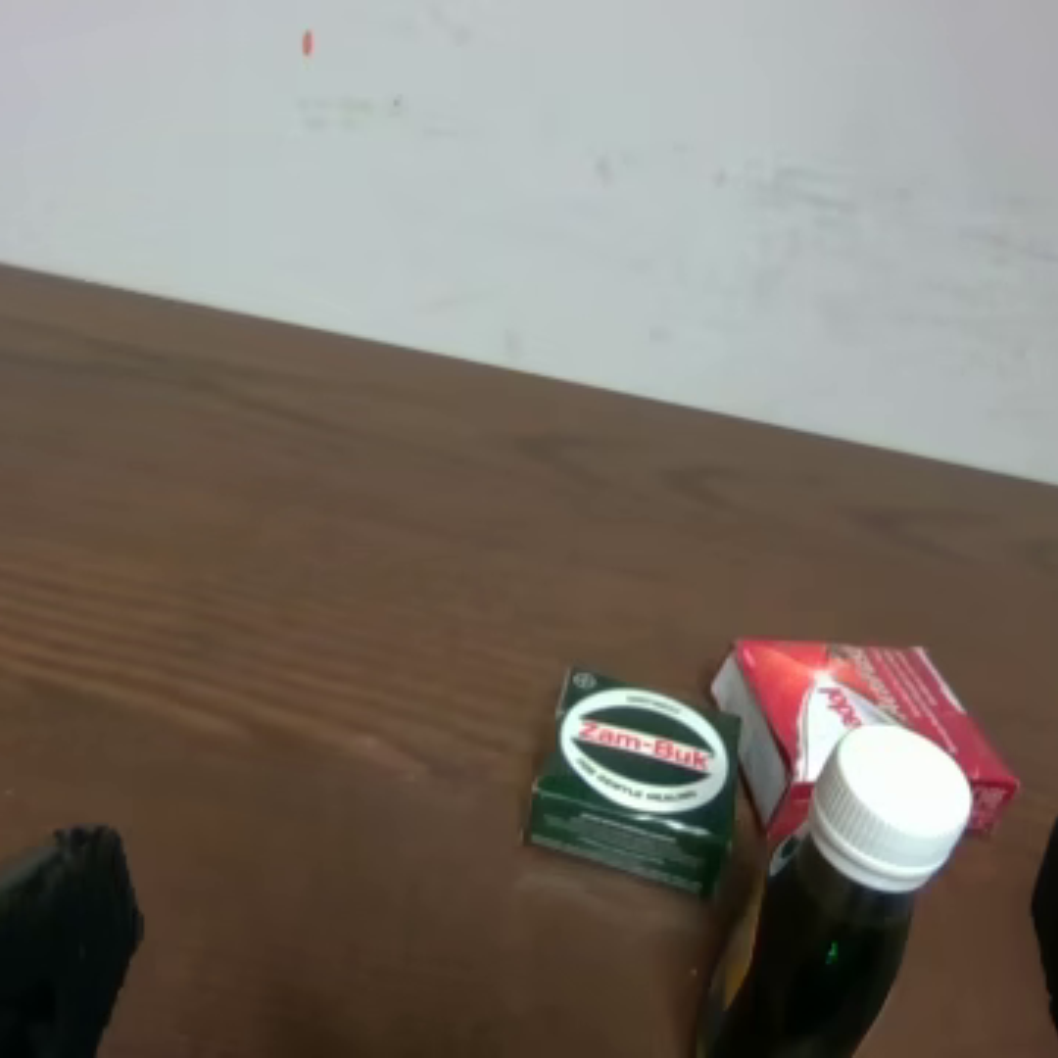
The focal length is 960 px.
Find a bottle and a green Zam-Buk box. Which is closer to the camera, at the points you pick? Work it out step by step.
Bottle: pixel (800, 983), depth: about 20.6 cm
Green Zam-Buk box: pixel (636, 780), depth: about 29.6 cm
Depths: 20.6 < 29.6
Closer: bottle
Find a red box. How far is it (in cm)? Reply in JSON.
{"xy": [806, 689], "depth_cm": 33.5}
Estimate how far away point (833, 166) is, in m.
0.524
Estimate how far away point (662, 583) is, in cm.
44.1
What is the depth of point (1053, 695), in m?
0.423
